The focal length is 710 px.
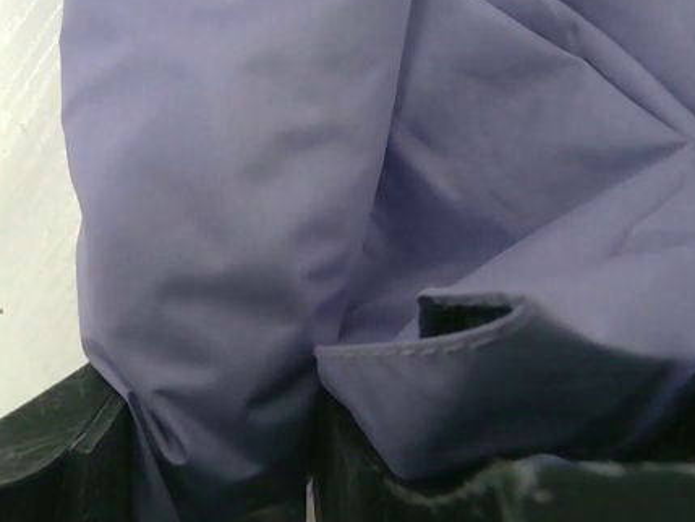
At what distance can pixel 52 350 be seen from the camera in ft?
0.59

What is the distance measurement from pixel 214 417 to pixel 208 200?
0.03 metres

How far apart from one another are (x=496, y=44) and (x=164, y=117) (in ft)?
0.25

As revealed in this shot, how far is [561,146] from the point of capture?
0.14 metres

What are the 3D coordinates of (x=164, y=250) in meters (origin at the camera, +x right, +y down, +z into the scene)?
(-0.025, -0.001, 0.093)

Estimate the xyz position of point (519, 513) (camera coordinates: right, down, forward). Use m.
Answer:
(0.008, 0.012, 0.034)

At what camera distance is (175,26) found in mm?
98

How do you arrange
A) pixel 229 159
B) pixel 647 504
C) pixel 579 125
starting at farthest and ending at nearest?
1. pixel 579 125
2. pixel 229 159
3. pixel 647 504

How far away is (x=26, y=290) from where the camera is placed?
6.88 inches

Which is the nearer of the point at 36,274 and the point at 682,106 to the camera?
the point at 682,106

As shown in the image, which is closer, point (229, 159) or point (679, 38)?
point (229, 159)

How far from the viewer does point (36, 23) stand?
0.15 metres

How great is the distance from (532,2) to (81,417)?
0.12m

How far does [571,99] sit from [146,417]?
0.10m

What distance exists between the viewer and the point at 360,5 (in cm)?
10.7

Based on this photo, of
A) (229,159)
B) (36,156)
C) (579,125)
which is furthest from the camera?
(36,156)

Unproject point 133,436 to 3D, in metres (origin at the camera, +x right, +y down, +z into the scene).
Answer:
(-0.025, 0.021, 0.080)

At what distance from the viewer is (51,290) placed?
0.17 metres

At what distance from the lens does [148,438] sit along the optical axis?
0.08 meters

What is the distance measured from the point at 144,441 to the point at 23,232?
113 millimetres

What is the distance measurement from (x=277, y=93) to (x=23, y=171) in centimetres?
9.7

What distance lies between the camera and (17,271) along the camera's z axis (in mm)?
173
